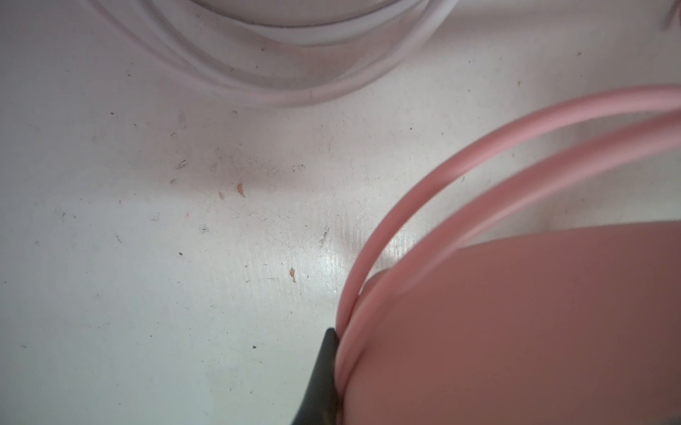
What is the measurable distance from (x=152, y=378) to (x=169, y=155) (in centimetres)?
16.7

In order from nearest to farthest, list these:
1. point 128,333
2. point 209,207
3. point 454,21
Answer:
point 454,21 < point 209,207 < point 128,333

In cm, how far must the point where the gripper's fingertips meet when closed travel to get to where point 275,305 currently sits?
9.4

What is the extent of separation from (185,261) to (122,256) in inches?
1.55

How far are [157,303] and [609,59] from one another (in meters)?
0.321

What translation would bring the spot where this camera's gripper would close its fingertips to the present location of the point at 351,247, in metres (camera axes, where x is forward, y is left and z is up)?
(0.069, -0.007, 0.026)

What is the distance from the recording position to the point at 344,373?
6.3cm

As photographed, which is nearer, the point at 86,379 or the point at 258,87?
the point at 258,87

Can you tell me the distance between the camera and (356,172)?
0.488 feet

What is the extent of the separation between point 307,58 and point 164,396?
0.260 metres

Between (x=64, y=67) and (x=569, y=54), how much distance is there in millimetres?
275

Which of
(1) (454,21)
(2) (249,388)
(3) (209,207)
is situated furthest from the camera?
(2) (249,388)

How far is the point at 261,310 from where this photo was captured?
0.572 ft

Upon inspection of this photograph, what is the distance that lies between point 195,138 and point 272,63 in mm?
59

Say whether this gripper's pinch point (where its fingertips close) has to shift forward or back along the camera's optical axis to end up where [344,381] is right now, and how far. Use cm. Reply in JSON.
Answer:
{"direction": "back", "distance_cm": 3.1}

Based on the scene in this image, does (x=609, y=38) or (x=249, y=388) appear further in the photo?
(x=249, y=388)

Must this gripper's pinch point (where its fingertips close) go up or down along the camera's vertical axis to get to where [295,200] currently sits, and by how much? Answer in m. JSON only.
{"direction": "up", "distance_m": 0.056}

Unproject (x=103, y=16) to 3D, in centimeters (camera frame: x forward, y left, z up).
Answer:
(11.8, 11.8, 8.9)

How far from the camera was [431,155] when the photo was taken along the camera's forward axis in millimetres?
148

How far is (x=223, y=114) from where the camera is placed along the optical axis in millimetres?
134

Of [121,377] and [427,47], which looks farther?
[121,377]

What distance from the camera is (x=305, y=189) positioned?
150 millimetres

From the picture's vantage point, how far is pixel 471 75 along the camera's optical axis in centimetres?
13.6

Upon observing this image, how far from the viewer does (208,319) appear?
17.4 centimetres

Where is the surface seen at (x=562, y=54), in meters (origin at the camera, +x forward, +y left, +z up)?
(0.136, -0.126, 0.083)

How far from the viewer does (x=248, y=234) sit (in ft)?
0.513

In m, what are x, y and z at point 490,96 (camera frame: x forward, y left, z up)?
(0.140, -0.087, 0.062)
